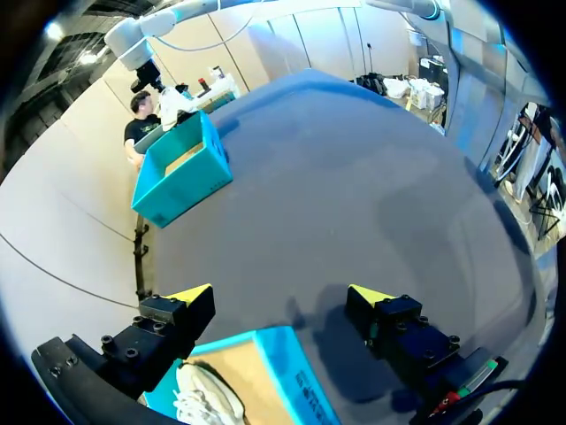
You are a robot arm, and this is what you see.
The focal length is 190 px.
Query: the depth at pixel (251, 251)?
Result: 39.7 cm
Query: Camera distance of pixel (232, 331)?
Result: 31.8 cm
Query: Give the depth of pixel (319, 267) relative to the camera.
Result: 33.5 cm
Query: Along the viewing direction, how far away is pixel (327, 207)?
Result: 39.0 cm
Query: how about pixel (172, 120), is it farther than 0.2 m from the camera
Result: yes
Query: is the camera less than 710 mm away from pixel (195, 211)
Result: yes
